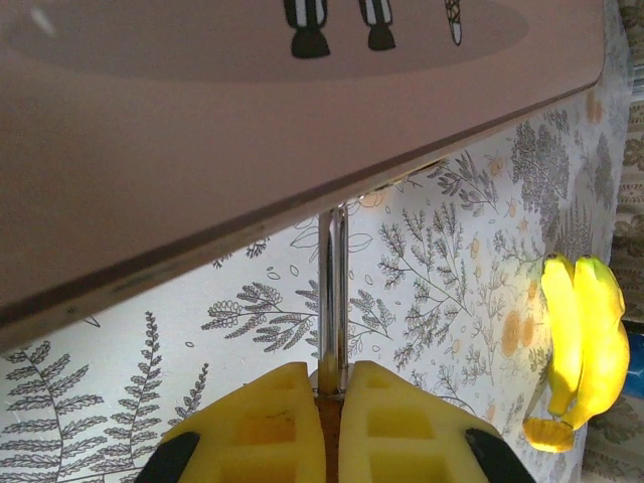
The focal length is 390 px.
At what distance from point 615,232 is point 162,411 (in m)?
0.74

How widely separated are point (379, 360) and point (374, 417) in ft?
0.46

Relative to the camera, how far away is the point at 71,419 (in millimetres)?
108

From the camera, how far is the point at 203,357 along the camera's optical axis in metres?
0.13

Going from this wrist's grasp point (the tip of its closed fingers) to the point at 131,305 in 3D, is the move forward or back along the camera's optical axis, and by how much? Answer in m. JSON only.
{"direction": "forward", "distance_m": 0.023}

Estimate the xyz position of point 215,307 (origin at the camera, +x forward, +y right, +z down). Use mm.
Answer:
(136, -38, 23)

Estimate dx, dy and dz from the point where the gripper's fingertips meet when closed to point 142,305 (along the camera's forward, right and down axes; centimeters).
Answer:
(2.5, -5.8, -1.5)

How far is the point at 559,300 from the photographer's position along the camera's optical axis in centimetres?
35.9

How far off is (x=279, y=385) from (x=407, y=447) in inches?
1.20

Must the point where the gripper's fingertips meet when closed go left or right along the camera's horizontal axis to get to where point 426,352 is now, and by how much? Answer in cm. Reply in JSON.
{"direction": "right", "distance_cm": 5.9}

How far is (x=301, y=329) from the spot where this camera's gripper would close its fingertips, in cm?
7.2

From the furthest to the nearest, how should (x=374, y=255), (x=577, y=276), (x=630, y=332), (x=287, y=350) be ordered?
(x=630, y=332), (x=577, y=276), (x=374, y=255), (x=287, y=350)

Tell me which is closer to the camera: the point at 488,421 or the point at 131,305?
the point at 131,305

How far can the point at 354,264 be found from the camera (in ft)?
0.60

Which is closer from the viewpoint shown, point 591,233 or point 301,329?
point 301,329

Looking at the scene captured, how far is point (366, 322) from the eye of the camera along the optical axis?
0.637ft

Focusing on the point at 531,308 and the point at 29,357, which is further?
the point at 531,308

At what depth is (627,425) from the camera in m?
0.57

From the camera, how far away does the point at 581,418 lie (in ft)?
1.17

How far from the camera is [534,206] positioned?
1.137 ft

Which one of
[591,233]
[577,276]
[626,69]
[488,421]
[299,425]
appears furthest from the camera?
[626,69]

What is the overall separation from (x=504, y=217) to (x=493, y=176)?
0.04m

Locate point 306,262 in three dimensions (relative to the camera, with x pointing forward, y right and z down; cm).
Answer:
(16.4, -0.8, 0.8)

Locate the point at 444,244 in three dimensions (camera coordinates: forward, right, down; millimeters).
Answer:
(241, 73, 1)

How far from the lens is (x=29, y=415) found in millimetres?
101

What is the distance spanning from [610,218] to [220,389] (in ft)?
2.07

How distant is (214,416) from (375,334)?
0.456ft
